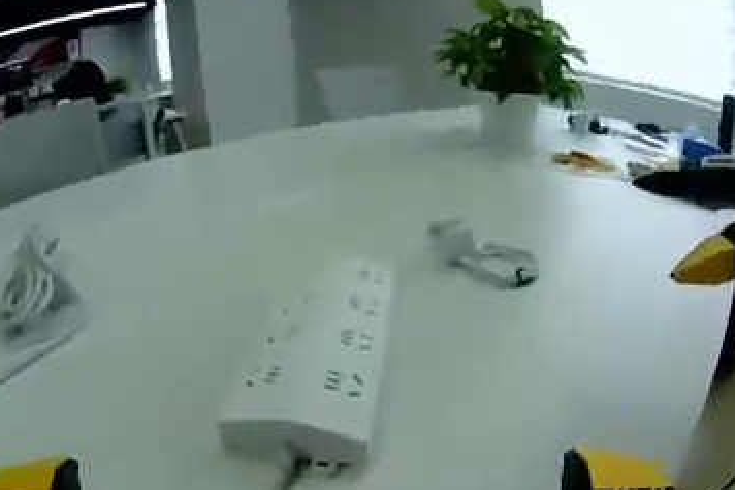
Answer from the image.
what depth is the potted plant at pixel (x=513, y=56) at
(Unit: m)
~0.809 m

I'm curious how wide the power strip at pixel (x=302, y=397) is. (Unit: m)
~0.088 m

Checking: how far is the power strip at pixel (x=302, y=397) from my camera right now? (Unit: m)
~0.244 m

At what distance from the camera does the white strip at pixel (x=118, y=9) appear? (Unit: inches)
~172.1 in

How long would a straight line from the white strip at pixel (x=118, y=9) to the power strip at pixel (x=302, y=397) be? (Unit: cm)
~568.1 cm

